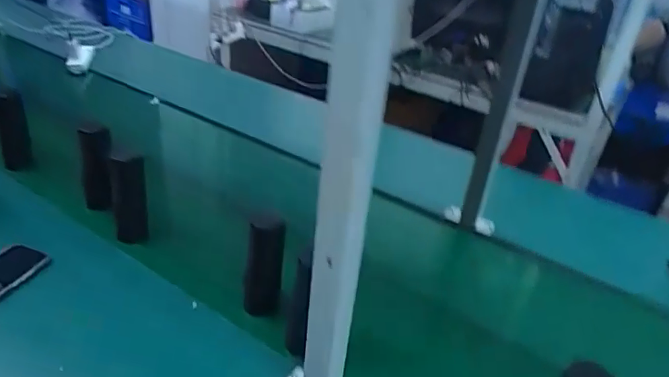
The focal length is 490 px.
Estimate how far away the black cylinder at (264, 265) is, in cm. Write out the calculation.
Opposite edges: (268, 214), (259, 316)
True size ~ 15.4 cm
Size in the image = sqrt((268 - 259)**2 + (316 - 214)**2) = 102 px
Depth = focal length * true size / size in the image = 490 * 15.4 / 102 = 74.0 cm
